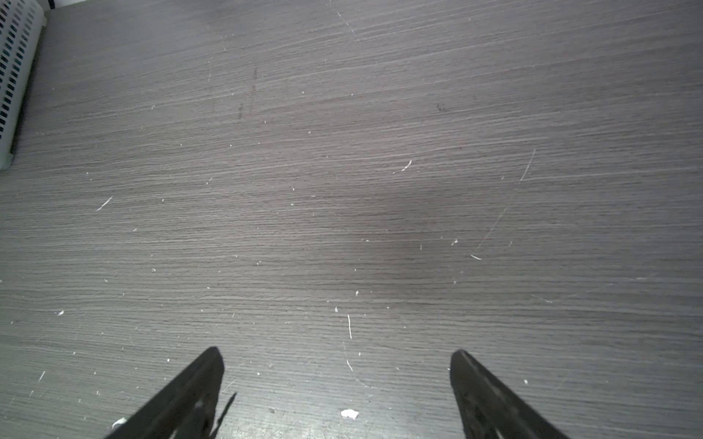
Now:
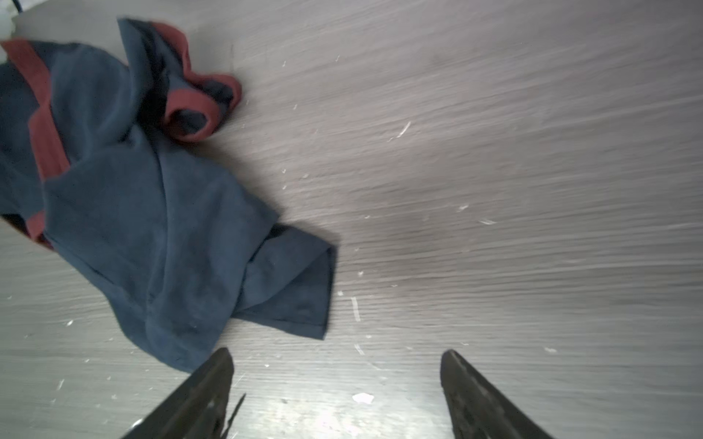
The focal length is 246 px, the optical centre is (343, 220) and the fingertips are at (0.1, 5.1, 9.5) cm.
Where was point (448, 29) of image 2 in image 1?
[453, 82]
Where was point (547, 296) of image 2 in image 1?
[524, 331]
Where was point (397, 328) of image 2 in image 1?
[387, 348]
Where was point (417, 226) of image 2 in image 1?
[412, 254]
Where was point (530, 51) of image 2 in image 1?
[524, 110]
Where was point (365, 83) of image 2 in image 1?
[375, 119]
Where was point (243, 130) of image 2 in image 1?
[258, 146]
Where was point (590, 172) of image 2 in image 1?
[567, 222]
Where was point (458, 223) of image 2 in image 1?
[450, 255]
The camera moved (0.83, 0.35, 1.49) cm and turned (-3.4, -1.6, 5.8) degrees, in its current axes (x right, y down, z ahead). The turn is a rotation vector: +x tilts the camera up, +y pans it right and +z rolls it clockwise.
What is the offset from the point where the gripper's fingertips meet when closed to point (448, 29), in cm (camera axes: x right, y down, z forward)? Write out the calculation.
Match in image 1: (453, 82)
Lens distortion: small, but non-square pixels can throw off triangulation
Depth by eye ≈ 19.3 cm
Right of the camera ≈ 8.3 cm
Down from the camera ≈ -14.0 cm
Offset = (right, down, depth) - fingertips = (8.3, -14.0, 19.3) - (0.1, 5.1, 9.5) = (8.2, -19.1, 9.8) cm
Is that point where the fingertips would close? no
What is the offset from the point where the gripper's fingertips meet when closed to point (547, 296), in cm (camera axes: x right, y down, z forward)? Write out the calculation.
Match in image 1: (524, 331)
Lens distortion: small
With the camera's turn undone = (524, 331) rotated by (3.4, 1.6, -5.8) degrees = (540, 297)
Parallax in x = 540 - 547 = -7 px, too small to triangulate
Depth by eye ≈ 15.0 cm
Right of the camera ≈ 12.5 cm
Down from the camera ≈ 4.4 cm
Offset = (right, down, depth) - fingertips = (12.5, 4.4, 15.0) - (0.1, 5.1, 9.5) = (12.4, -0.7, 5.5) cm
Is that point where the fingertips would close? no
